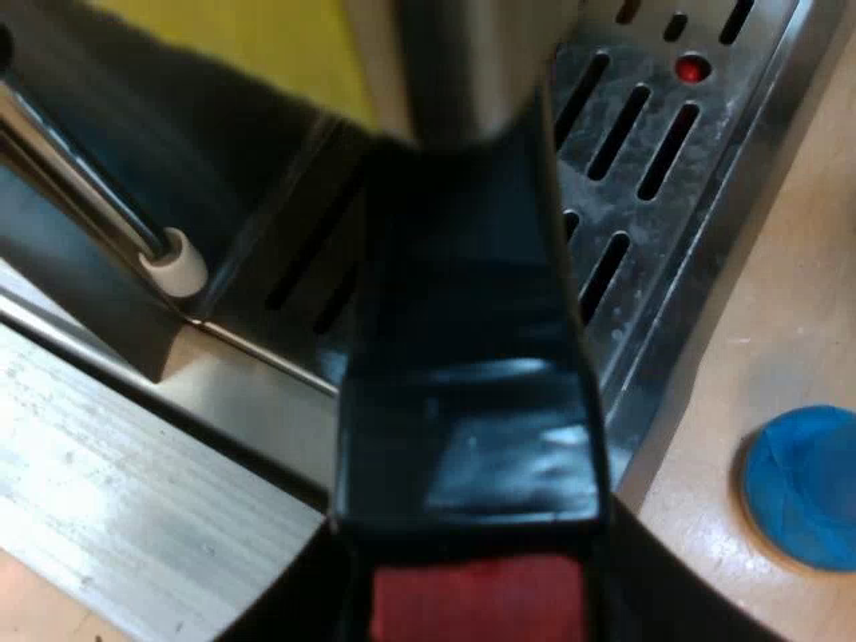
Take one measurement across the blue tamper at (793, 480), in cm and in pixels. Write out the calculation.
Actual span ~ 4.6 cm
Edges: (793, 409), (793, 562)
Apparent span = 562 - 409 = 153 px
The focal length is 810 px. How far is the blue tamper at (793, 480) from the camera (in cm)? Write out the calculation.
Distance from the camera = focal length * actual span / apparent span = 810 * 4.6 / 153 = 24.4 cm
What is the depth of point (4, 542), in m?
0.22
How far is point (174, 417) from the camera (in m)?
0.23
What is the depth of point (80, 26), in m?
0.15
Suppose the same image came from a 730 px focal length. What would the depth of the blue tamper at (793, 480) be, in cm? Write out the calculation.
Distance from the camera = focal length * actual span / apparent span = 730 * 4.6 / 153 = 21.9 cm
